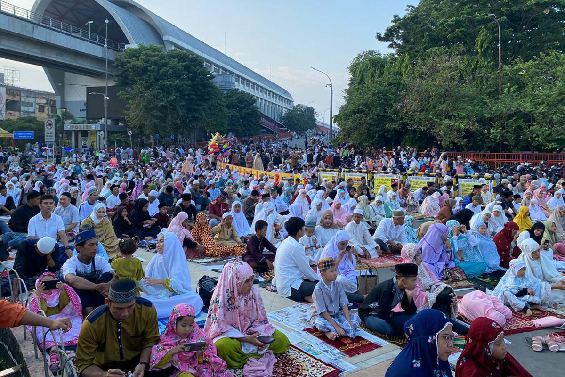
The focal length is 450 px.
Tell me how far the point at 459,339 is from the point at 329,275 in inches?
55.9

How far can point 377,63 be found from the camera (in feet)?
92.7

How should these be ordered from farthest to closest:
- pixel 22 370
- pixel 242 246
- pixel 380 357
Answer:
pixel 242 246, pixel 380 357, pixel 22 370

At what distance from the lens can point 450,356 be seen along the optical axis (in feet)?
13.1

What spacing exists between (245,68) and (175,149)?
160ft

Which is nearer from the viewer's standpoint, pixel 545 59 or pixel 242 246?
pixel 242 246

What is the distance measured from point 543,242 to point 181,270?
558 centimetres

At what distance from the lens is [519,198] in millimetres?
10500

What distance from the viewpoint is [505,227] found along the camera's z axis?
718 centimetres

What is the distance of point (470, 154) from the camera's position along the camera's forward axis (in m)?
19.6

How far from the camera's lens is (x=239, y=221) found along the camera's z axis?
8.92 metres

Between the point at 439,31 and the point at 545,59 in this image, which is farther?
the point at 439,31

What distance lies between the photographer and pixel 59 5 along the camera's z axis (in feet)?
138

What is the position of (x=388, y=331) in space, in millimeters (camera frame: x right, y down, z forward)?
(1035, 1388, 4340)

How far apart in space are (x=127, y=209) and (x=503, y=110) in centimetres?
1647

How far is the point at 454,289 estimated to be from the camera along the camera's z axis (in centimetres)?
609

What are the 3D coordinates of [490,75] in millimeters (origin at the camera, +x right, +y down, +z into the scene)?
(9689, -5256, 20750)

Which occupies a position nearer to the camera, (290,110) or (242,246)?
(242,246)

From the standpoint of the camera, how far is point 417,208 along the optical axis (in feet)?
42.4

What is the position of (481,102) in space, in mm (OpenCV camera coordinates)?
(9076, -3921, 20312)

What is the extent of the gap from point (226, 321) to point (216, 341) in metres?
0.19

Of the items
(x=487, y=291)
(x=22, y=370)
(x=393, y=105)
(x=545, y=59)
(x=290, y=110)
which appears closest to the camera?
(x=22, y=370)

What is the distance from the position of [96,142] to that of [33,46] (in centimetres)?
993
